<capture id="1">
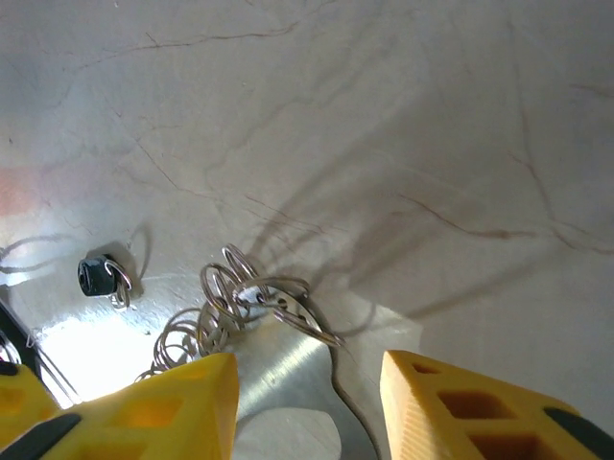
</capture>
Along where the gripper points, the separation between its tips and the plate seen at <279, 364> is 3 cm.
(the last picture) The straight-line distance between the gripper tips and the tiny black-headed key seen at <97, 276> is 16 cm.
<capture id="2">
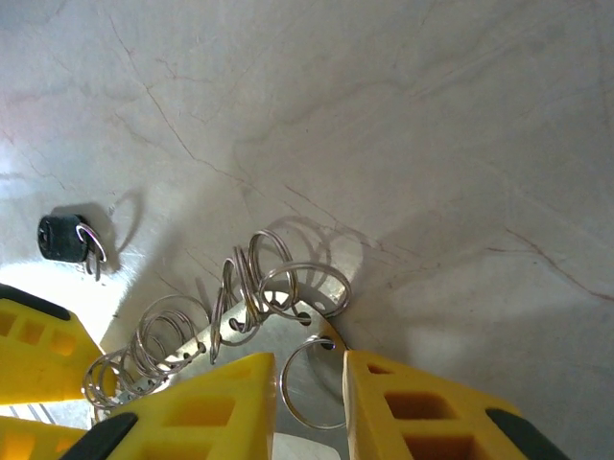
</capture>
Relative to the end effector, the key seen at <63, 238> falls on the left.
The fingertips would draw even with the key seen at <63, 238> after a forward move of 8 cm.
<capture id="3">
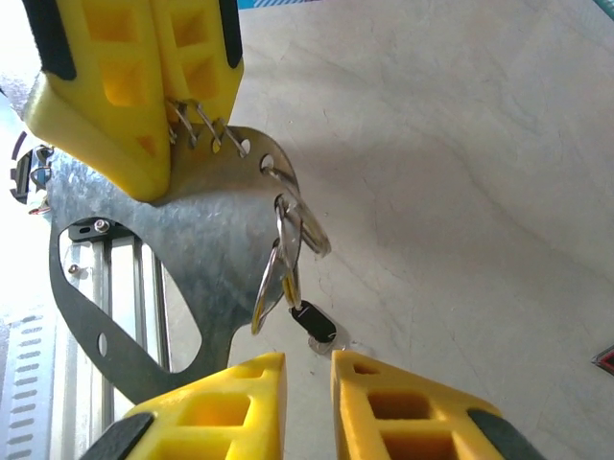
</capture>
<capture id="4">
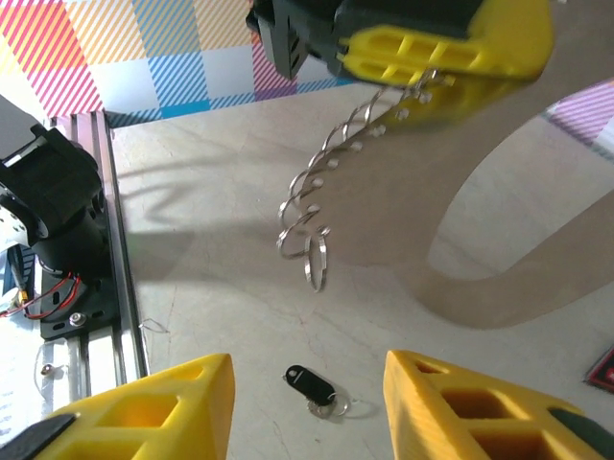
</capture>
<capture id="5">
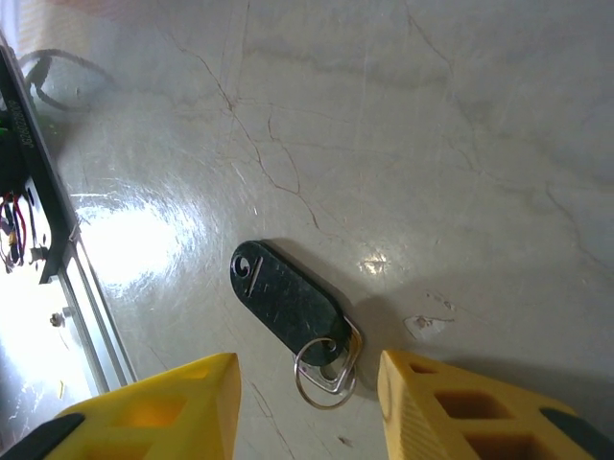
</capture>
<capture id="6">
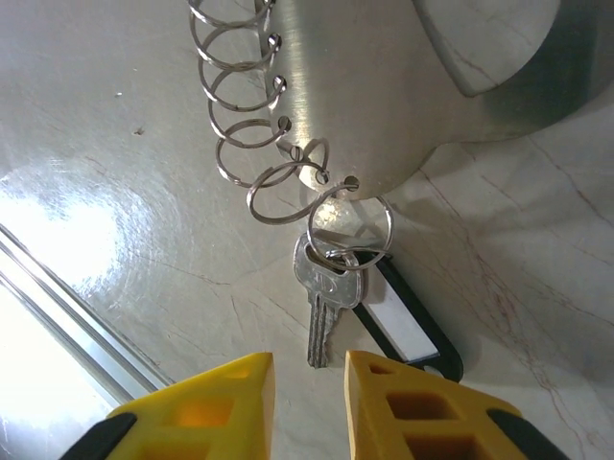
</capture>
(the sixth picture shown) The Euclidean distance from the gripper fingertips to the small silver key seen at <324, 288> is 3 cm.
